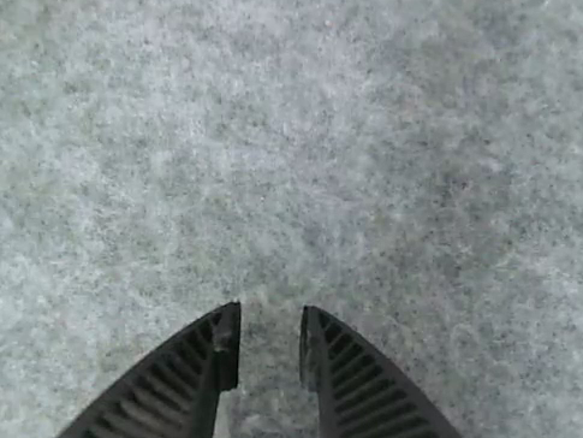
Prompt: In this picture, how far from the camera is pixel [422, 250]?
Response: 14.1 centimeters

Prompt: What is the depth value of pixel [497, 414]?
Response: 13.7 centimeters

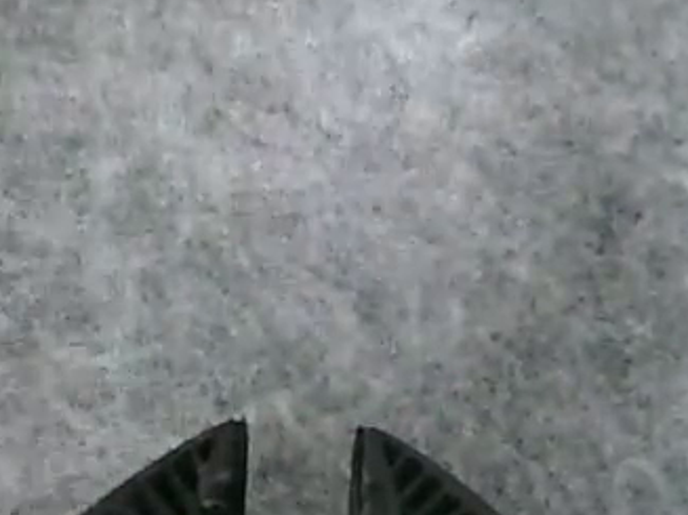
Prompt: In this picture, how far from the camera is pixel [55, 318]?
Response: 13.6 centimeters

Prompt: What is the depth value of pixel [224, 455]?
Response: 11.5 centimeters

